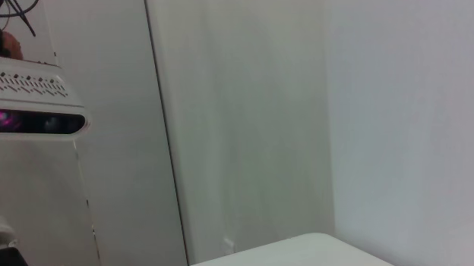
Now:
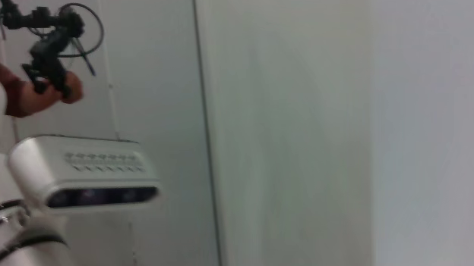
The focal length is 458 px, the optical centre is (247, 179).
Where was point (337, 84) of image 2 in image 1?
[292, 39]
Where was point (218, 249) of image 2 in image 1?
[180, 220]
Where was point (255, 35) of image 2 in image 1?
out of view
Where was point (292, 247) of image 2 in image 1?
[253, 211]
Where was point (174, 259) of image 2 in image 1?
[135, 232]
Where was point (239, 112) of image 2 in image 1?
[194, 76]
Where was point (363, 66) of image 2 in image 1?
[317, 18]
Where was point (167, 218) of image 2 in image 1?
[126, 190]
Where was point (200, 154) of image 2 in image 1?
[157, 123]
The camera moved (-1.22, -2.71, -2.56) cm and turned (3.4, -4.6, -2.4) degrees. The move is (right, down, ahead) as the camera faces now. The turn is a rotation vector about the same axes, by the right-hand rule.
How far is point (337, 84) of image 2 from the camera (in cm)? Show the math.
Same point in image 1: (292, 39)
Lens distortion: small
Without the rotation = (292, 39) rotated by (-3.4, 4.6, 2.4) degrees = (334, 70)
Parallax in y = 70 - 84 = -14 px
Pixels from centre = 70 - 179 = -109 px
Depth = (focal length * move down - pixels from centre * move ahead) / parallax = (458 * (-2.71) - (-109) * (-2.56)) / (-14) = (-1241.18 - 279.04) / (-14) = -1520.22 / (-14) = 108.6 cm
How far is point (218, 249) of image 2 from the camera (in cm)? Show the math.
Same point in image 1: (180, 220)
Lens distortion: small
Without the rotation = (180, 220) rotated by (-3.4, 4.6, 2.4) degrees = (215, 245)
Parallax in y = 245 - 249 = -4 px, too small to triangulate
Depth by eye ~ 219.9 cm
